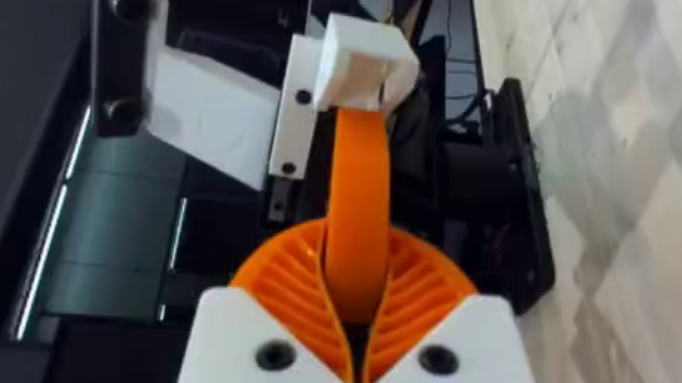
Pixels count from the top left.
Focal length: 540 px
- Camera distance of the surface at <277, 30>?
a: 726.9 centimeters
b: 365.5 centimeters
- b
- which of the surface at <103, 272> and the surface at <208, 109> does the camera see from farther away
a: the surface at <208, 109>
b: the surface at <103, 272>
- b
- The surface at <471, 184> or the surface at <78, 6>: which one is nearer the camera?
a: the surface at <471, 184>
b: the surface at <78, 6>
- a
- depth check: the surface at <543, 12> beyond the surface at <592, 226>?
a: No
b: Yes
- b
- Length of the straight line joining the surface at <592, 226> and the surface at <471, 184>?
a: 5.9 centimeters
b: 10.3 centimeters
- b
